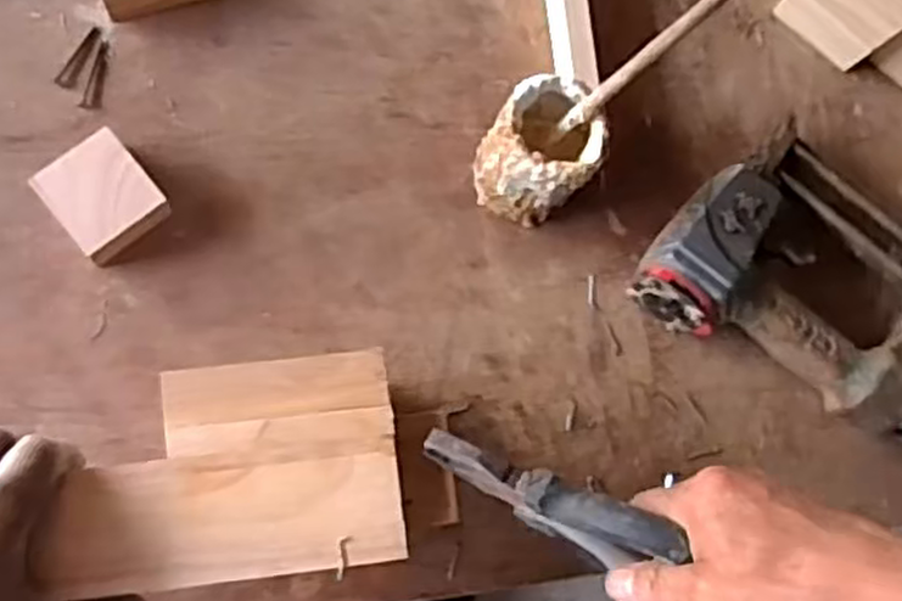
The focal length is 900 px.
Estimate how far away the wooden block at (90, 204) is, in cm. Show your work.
Endpoints: (66, 151), (137, 241)
Physical span ≈ 7.1 cm
Apparent span = √((137 - 66)² + (241 - 151)²) = 115 px
Depth = focal length × physical span / apparent span = 900 × 7.1 / 115 = 55.6 cm
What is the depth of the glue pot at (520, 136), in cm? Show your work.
Endpoints: (582, 84), (497, 217)
Physical span ≈ 9.9 cm
Apparent span = √((582 - 497)² + (217 - 84)²) = 158 px
Depth = focal length × physical span / apparent span = 900 × 9.9 / 158 = 56.4 cm
